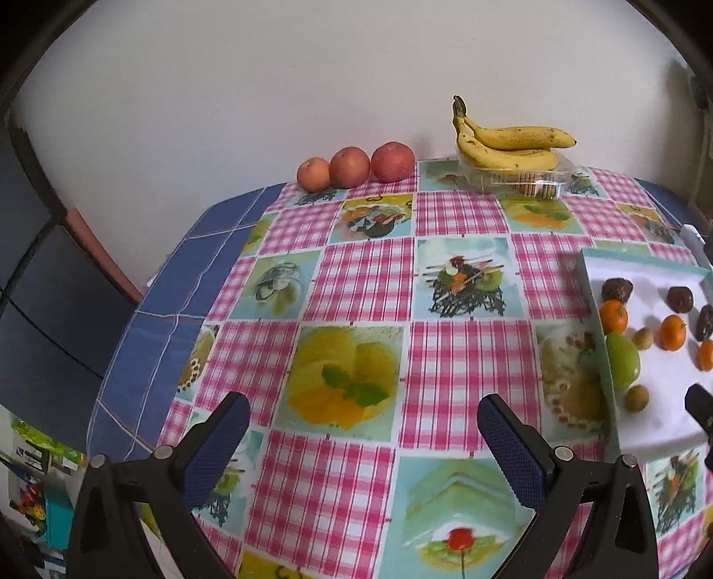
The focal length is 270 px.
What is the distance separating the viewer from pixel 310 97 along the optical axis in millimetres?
412

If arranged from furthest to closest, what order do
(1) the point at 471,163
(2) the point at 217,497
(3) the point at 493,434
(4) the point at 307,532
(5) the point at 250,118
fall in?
(5) the point at 250,118 > (1) the point at 471,163 > (2) the point at 217,497 > (4) the point at 307,532 > (3) the point at 493,434

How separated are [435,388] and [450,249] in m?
0.17

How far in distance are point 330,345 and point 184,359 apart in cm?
22.7

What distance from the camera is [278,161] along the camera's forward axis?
0.54 m

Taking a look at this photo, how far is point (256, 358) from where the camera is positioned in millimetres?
298

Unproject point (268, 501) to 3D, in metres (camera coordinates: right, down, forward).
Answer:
(-0.084, 0.171, 0.196)

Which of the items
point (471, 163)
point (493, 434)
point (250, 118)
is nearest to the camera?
point (493, 434)

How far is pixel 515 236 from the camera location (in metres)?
0.29

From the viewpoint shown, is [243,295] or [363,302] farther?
[243,295]

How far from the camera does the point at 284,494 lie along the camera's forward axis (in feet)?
0.65

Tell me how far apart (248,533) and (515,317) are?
333mm

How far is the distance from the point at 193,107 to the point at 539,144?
29.09 inches

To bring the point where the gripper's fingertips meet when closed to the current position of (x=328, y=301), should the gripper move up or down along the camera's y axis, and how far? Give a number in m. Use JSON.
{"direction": "up", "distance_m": 0.048}

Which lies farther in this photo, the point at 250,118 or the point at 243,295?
the point at 250,118

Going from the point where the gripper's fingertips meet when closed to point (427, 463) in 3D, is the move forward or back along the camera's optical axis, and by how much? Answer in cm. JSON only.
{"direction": "forward", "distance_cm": 6.0}

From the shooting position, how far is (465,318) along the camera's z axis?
0.26 metres

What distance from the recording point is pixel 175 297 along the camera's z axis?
1.411 ft

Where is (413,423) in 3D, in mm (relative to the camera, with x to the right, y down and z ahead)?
(45, 93, 215)

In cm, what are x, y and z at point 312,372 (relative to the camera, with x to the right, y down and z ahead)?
(-4.9, 6.0, 26.9)

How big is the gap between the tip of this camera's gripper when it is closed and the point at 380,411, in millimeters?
112

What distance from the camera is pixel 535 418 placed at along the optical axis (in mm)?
184

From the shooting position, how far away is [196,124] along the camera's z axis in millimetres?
466

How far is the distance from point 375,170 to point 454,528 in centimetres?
50.2

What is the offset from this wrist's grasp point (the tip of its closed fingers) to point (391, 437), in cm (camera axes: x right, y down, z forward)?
(2.6, 6.9, 8.1)

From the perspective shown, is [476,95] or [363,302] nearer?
[363,302]

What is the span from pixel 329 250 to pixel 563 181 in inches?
14.60
